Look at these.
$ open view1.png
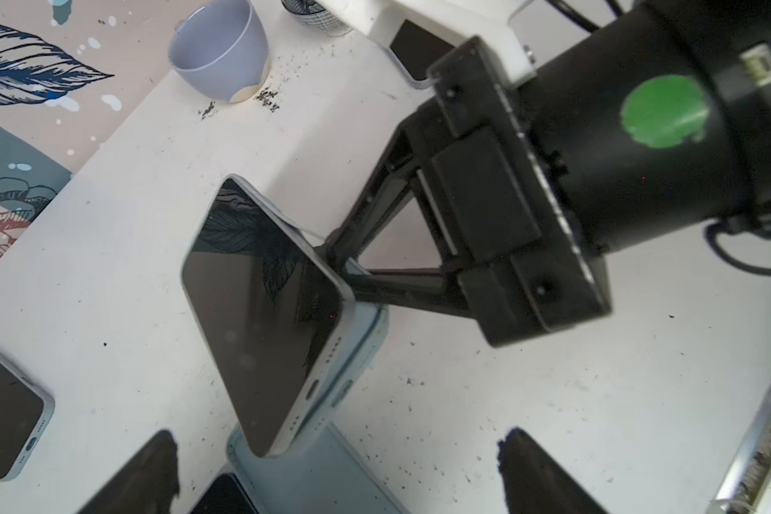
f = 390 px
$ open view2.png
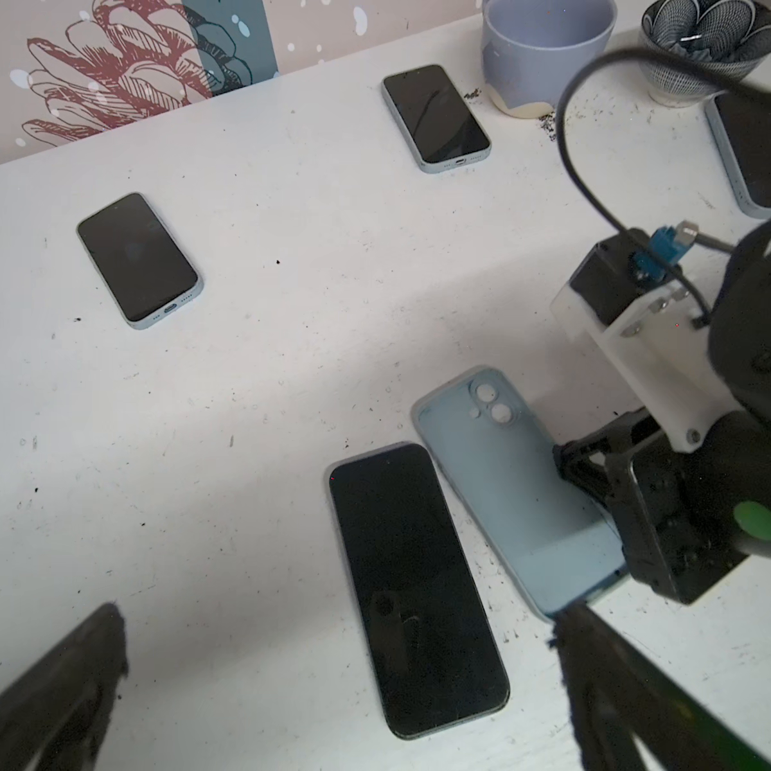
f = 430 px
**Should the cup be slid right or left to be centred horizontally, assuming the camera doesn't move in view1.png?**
right

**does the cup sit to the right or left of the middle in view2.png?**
right

